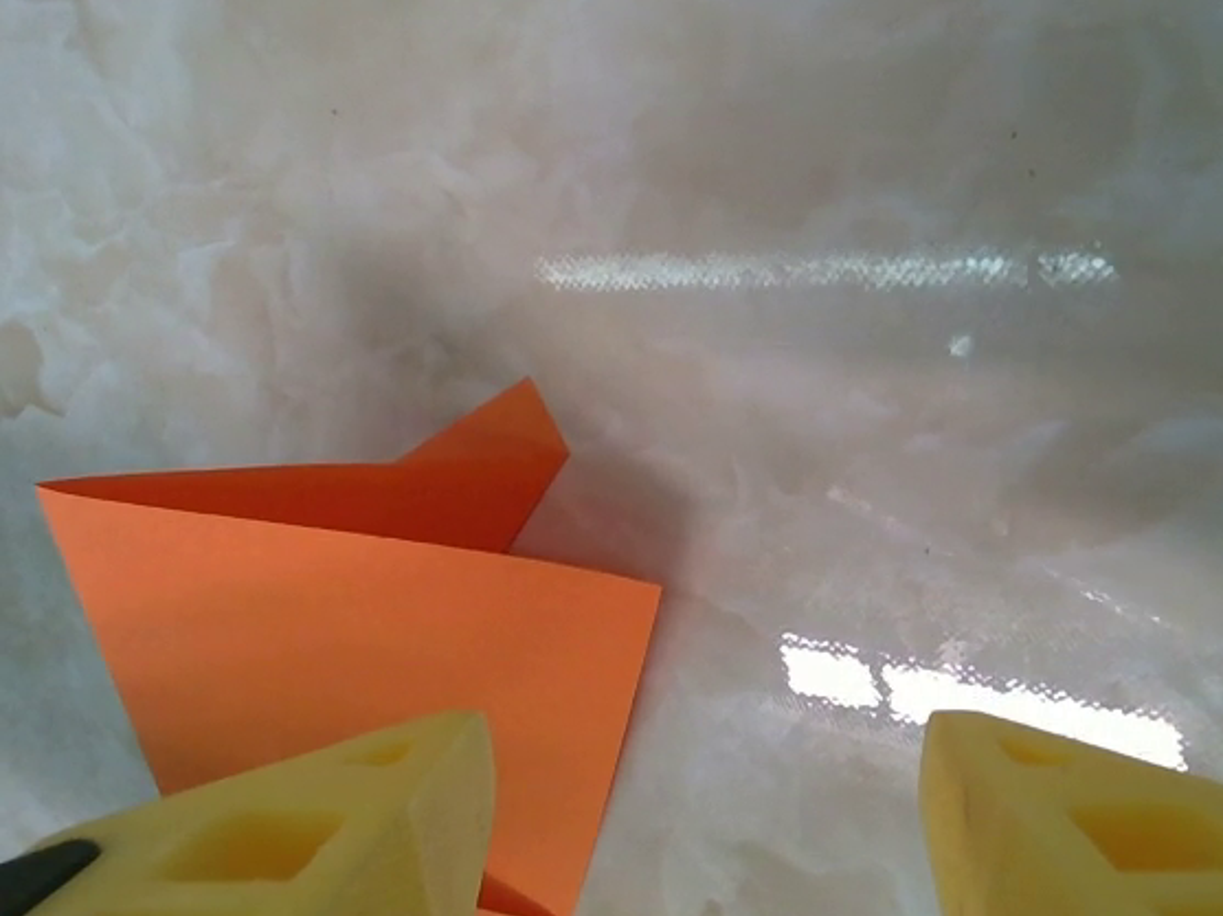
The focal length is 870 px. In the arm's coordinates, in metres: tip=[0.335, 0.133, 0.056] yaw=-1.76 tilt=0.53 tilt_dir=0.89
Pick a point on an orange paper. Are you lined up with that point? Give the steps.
Orange paper: pixel (378, 640)
Where the gripper would land: (852, 588)
Gap right in the picture: about -0.069 m
Gap up in the picture: about -0.009 m
Picture right, in the arm's axes = (cos(yaw), sin(yaw)) = (cos(-1.76), sin(-1.76)) = (-0.188, -0.982)
Picture up, in the arm's axes = (-sin(yaw), cos(yaw)) = (0.982, -0.188)
Move = gap right * picture right + gap up * picture up = -0.069 * (-0.188, -0.982) + (-0.009) * (0.982, -0.188) = (0.004, 0.069) m
Goal = tip + move = (0.335, 0.133) + (0.004, 0.069) = (0.339, 0.202) m
Length of the move = sqrt(0.004^2 + 0.069^2) = 0.069 m
Lined up (within 0.02 m)? 0.069 >= 0.02, so no
